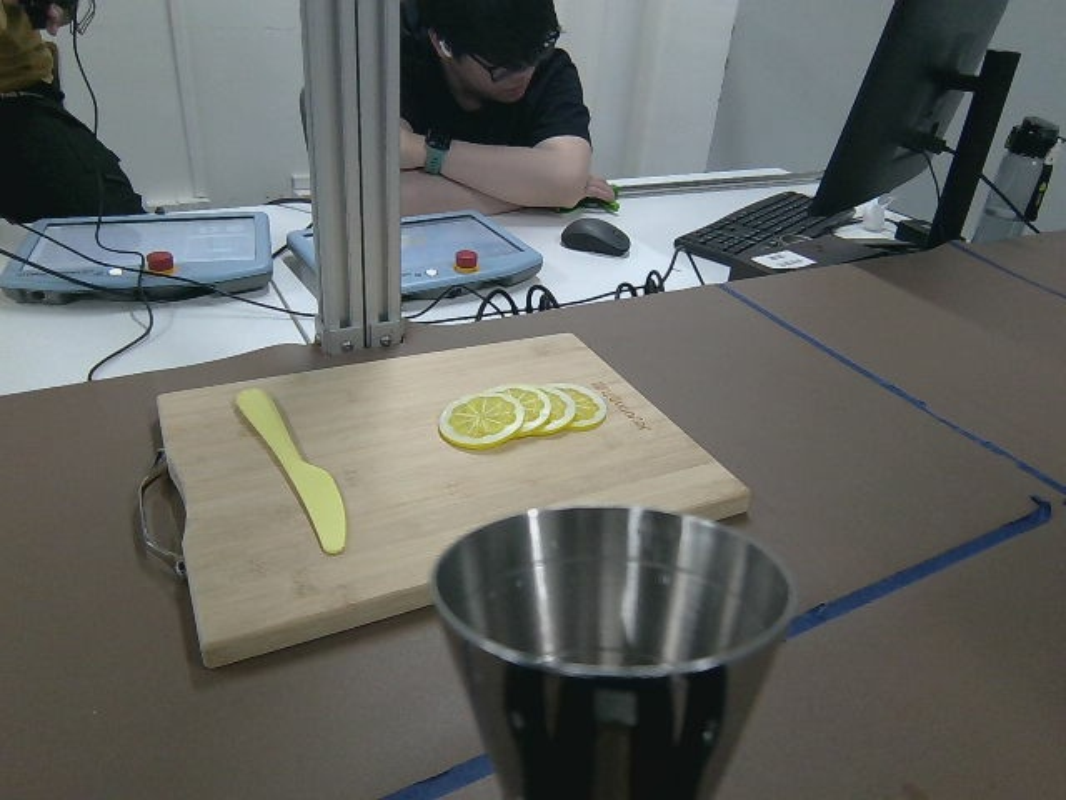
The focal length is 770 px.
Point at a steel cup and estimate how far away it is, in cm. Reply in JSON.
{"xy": [617, 634], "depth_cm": 16.4}
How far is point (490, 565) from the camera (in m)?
0.157
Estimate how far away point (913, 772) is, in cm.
35.0
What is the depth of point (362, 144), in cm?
55.0
